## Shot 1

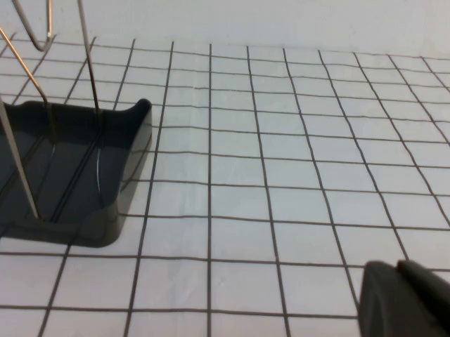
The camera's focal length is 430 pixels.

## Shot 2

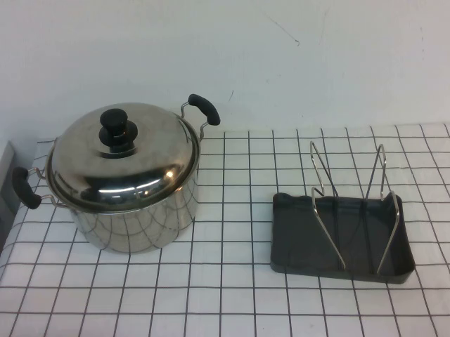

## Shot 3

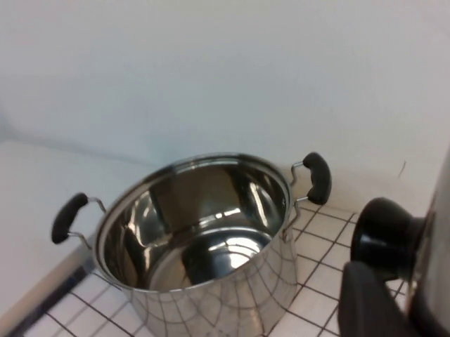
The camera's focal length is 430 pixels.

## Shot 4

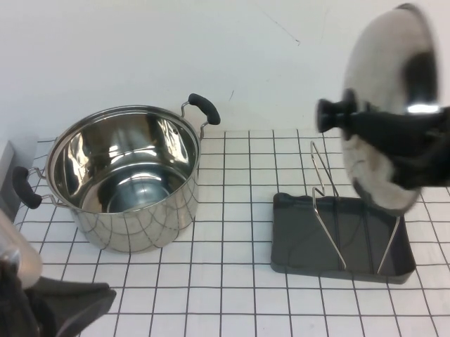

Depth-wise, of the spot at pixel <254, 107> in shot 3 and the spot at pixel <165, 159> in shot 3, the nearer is the spot at pixel <254, 107> in shot 3.
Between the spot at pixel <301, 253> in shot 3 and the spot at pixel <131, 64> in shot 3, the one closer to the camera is the spot at pixel <301, 253> in shot 3.
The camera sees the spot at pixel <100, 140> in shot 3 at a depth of 89.4 cm.
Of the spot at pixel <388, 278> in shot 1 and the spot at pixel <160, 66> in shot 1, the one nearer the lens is the spot at pixel <388, 278> in shot 1.
